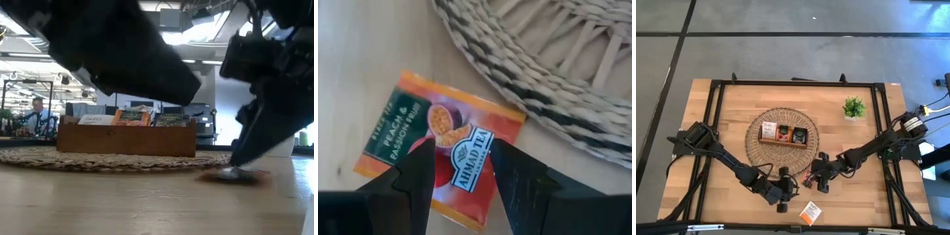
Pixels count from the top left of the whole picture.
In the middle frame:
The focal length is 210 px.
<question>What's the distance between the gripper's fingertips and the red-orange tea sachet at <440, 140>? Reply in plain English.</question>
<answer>From the fingertips, the distance to the red-orange tea sachet at <440, 140> comes to 23 millimeters.</answer>
